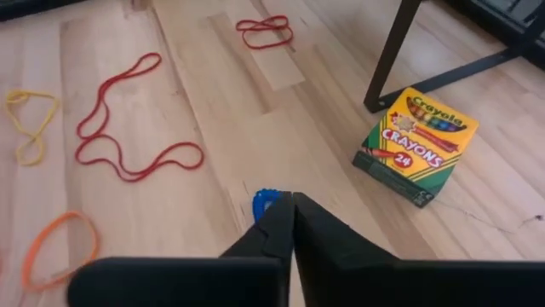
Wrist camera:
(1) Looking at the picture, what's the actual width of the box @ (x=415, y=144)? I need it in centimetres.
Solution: Maybe 7.1 centimetres.
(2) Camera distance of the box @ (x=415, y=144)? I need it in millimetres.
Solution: It's about 241 millimetres away.
